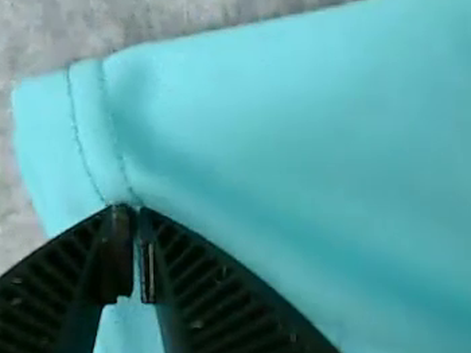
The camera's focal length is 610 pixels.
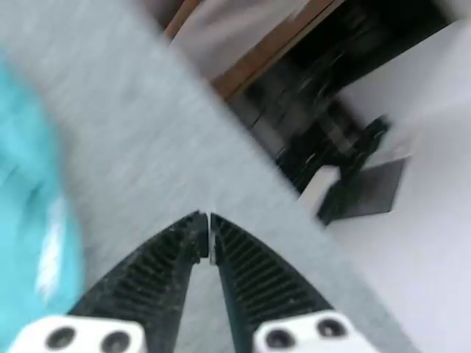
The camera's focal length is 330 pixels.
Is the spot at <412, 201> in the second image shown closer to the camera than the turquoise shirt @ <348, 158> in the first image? no
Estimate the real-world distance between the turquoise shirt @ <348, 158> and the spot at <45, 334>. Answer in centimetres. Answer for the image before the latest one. 6.8 cm
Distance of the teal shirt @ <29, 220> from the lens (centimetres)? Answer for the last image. 24.2 cm
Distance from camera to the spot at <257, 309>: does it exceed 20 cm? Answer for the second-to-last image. no
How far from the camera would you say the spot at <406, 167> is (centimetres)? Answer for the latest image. 105.1 cm
